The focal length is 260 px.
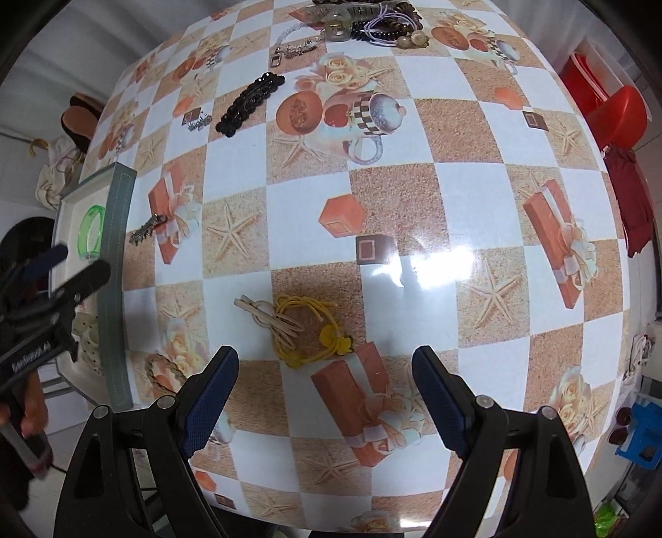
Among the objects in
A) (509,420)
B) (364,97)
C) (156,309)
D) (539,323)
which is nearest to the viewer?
(509,420)

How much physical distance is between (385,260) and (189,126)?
250 mm

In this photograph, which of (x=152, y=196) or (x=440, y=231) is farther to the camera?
(x=152, y=196)

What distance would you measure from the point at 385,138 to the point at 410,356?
6.37 inches

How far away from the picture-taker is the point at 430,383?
0.290 ft

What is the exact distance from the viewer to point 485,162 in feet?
0.500

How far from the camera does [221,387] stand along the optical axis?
90mm

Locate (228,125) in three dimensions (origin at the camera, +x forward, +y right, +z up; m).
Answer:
(0.196, -0.091, 0.149)

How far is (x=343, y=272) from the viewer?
0.174m

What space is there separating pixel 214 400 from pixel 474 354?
0.537 feet

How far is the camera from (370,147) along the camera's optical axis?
6.76 inches

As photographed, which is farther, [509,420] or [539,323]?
[539,323]

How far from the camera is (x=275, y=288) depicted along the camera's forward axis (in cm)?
18.4

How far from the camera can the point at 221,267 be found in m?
0.194

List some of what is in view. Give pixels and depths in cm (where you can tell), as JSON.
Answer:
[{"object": "black barrette", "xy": [250, 103], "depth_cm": 18.8}, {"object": "red stool", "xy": [616, 111]}, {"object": "glossy checkered cloth", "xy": [413, 206], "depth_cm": 16.5}, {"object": "beige clip", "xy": [281, 322], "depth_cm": 18.2}, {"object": "small silver clip", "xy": [198, 122], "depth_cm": 20.8}]

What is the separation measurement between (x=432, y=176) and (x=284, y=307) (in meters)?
0.144

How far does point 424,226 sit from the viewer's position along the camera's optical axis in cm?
16.3

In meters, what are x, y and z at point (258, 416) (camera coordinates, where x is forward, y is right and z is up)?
(0.185, -0.054, -0.111)
